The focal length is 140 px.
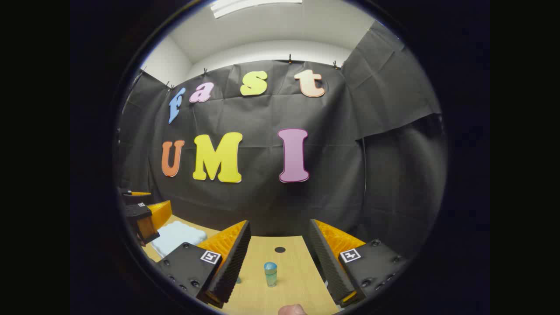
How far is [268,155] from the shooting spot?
2.539ft

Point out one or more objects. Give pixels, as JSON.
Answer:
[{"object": "blue cap", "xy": [270, 266]}, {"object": "suitcase", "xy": [177, 236]}]

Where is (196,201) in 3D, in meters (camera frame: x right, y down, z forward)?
(-0.539, 0.225, 0.821)

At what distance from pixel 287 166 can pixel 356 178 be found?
419mm

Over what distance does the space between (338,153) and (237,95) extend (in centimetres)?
75.2

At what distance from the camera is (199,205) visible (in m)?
0.819

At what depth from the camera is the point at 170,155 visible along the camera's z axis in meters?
0.825

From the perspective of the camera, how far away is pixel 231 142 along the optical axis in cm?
79.1

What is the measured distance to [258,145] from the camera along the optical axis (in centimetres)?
78.3

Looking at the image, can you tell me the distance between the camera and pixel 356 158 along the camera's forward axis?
30.31 inches

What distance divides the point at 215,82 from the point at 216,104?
237 millimetres

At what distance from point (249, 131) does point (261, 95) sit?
0.933 feet

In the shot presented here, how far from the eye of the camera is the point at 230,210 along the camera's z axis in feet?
2.628

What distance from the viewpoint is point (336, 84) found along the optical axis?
2.488 feet

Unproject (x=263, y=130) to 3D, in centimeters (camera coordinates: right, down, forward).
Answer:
(-8.0, -26.2, 78.1)
